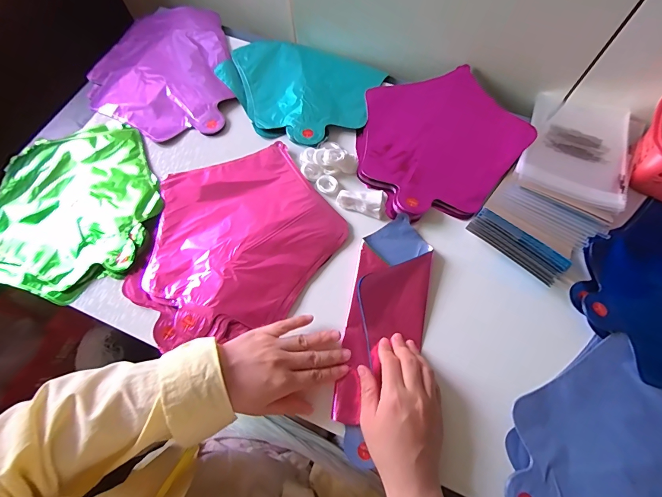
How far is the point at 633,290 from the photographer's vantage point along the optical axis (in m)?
0.403

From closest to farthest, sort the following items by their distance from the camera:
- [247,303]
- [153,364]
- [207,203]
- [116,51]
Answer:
[153,364], [247,303], [207,203], [116,51]

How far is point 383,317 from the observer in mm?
393

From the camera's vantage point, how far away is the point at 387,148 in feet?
1.571

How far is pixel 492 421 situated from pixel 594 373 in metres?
0.122

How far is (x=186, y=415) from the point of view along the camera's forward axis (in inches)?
12.37

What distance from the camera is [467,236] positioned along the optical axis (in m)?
0.428

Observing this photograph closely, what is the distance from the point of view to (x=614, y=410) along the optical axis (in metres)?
0.352

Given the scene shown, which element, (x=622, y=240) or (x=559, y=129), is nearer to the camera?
(x=622, y=240)

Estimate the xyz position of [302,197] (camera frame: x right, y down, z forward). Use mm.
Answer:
(-37, -67, 450)

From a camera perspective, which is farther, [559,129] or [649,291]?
[559,129]

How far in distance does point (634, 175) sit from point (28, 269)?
79.7 cm

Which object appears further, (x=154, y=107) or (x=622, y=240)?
(x=154, y=107)

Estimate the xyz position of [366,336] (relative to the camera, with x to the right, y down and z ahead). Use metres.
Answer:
(0.041, 0.099, 0.387)

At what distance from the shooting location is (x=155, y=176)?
0.477 meters

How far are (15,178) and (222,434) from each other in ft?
1.549

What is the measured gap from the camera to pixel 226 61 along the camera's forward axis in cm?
56.6

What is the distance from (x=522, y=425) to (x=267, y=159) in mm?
434

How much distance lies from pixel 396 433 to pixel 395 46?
0.686 m

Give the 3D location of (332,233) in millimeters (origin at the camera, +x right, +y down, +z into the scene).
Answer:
(2, -19, 435)

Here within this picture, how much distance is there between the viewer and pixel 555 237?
1.393ft

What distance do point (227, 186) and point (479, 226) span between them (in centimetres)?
33.2

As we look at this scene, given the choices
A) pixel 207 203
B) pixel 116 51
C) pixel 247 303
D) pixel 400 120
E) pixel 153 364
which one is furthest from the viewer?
pixel 116 51
